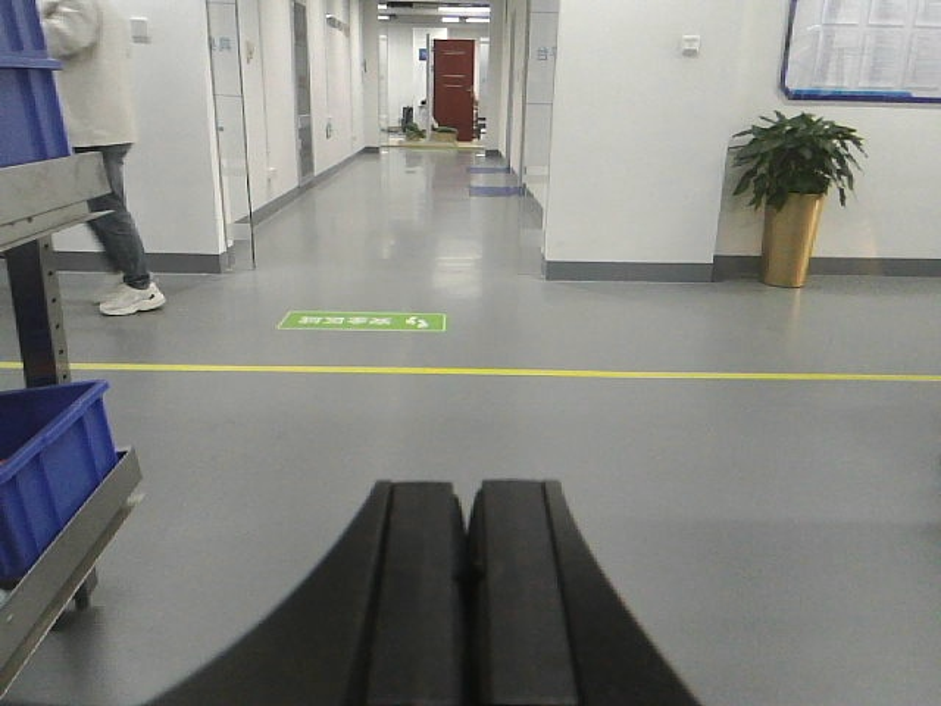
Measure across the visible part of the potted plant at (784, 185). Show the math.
Real span: about 74.7 cm
Edges: (761, 253), (810, 115)
Apparent span = sqrt((810 - 761)^2 + (253 - 115)^2) = 146 px
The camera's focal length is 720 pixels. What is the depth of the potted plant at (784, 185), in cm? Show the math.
Distance from the camera = focal length * real span / apparent span = 720 * 74.7 / 146 = 368.4 cm
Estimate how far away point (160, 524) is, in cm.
168.6
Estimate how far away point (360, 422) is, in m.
2.21
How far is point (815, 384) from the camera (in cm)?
256.9
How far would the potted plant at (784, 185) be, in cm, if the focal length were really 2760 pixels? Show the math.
Distance from the camera = focal length * real span / apparent span = 2760 * 74.7 / 146 = 1412.1 cm
